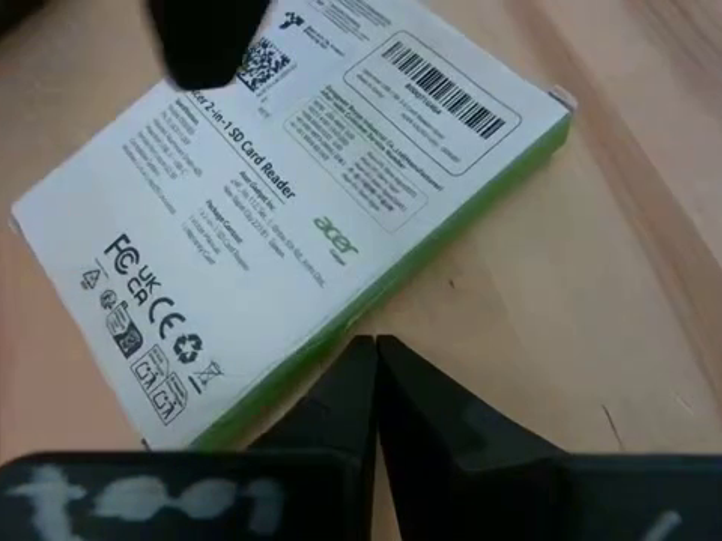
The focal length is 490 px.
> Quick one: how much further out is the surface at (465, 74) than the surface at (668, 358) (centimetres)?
I'd say 2.1 centimeters.
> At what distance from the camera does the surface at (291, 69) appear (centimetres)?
Estimated at 12.3 centimeters.
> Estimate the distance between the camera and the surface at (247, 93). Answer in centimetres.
The depth is 12.3 centimeters.
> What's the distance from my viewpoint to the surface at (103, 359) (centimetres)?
11.1 centimeters from the camera.
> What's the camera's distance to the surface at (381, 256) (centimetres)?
Looks like 10.5 centimeters.
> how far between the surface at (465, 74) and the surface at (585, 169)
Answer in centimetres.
Straight line: 3.5 centimeters.
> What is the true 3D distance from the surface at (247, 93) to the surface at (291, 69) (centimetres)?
Looks like 1.3 centimeters.
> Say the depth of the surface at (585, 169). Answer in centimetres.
It's roughly 11.0 centimeters from the lens.
